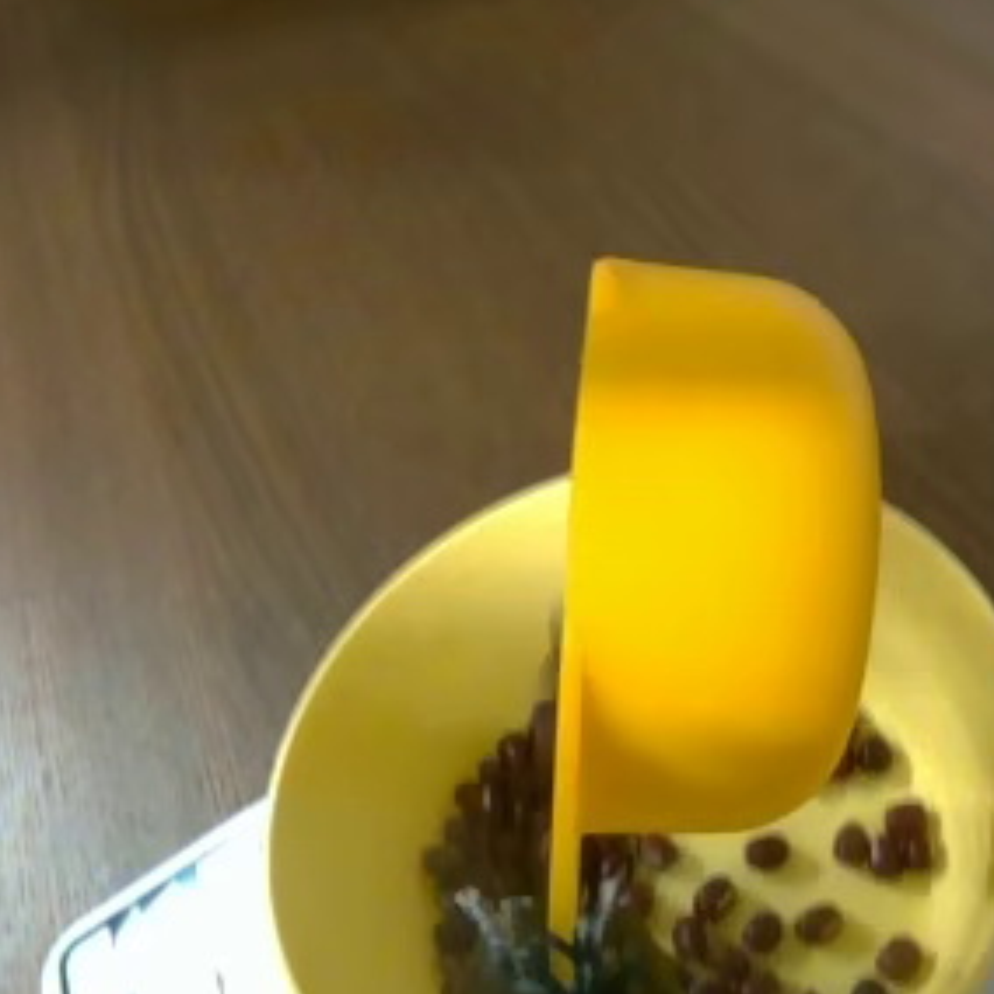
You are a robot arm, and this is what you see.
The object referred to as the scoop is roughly 5.6 cm long.
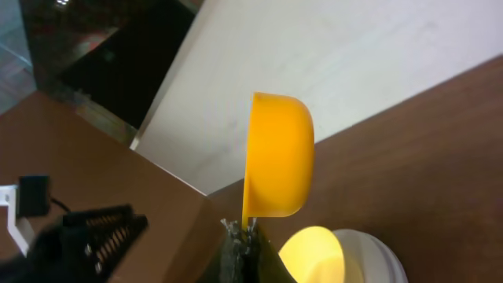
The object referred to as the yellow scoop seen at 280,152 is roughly 5.5 cm long.
